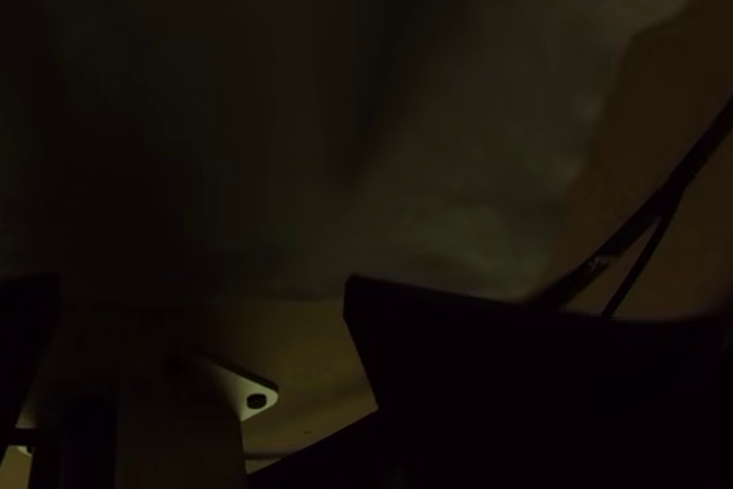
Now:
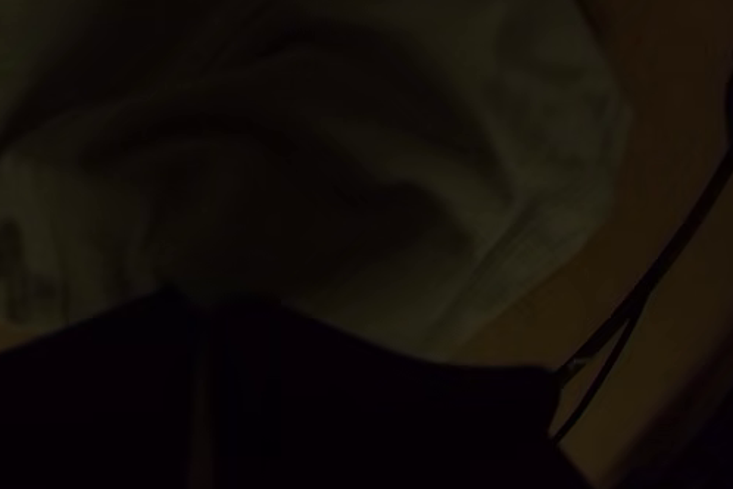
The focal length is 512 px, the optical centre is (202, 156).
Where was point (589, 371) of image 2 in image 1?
[613, 274]
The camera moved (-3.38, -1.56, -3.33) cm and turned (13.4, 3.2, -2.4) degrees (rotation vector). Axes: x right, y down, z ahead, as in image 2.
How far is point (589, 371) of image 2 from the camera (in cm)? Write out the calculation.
In image 1: (613, 274)
Lens distortion: too large to triangulate
Depth by eye ≈ 18.6 cm
